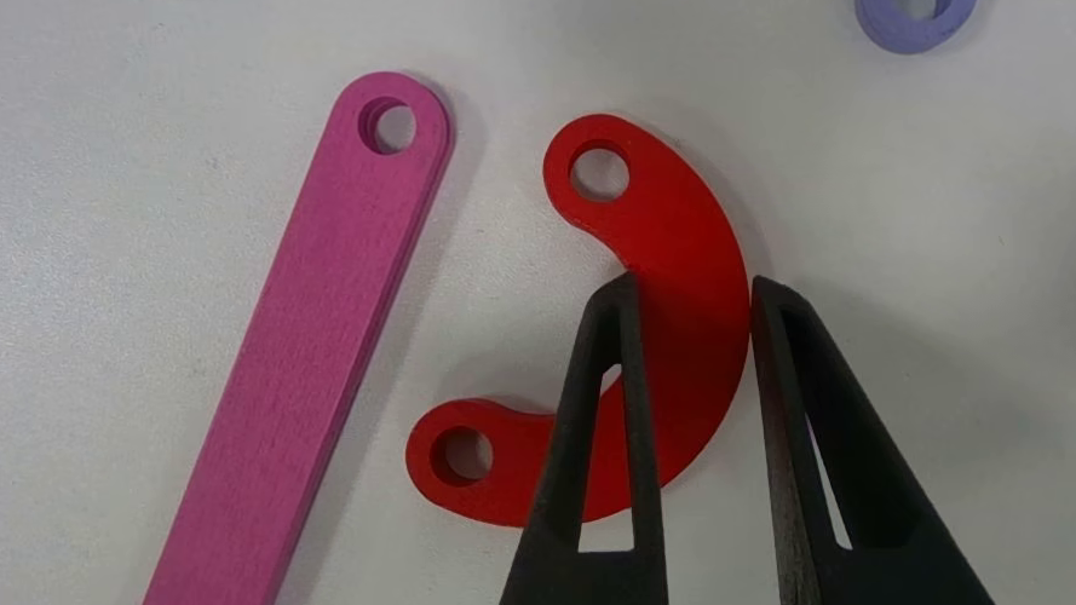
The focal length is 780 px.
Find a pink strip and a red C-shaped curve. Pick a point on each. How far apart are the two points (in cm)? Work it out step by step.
Pink strip: pixel (345, 247), depth ≈ 12.2 cm
Red C-shaped curve: pixel (663, 229), depth ≈ 12.4 cm
Gap across the image ≈ 5.0 cm
Depth gap = 12.4 - 12.2 = 0.2 cm
Straight-line distance = √(gap across the image² + depth gap²) = √(5.0² + 0.2²) = 5.0 cm
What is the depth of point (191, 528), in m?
0.124
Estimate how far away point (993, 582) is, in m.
0.136
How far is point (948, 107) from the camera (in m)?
0.130
